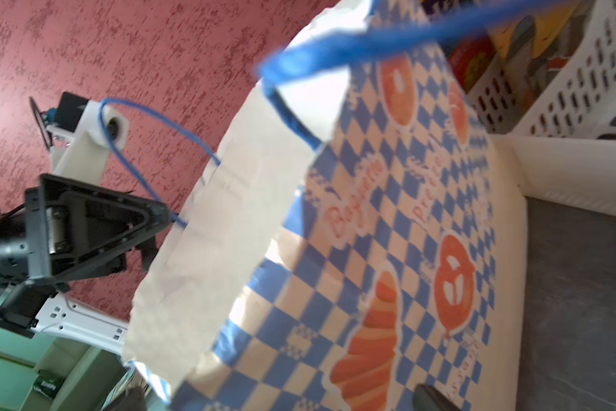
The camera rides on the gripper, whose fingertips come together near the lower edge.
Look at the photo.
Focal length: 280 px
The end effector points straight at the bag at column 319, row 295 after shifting 0.7 inches to the right and 0.8 inches up.
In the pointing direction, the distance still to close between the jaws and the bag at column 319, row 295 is 1.2 inches.
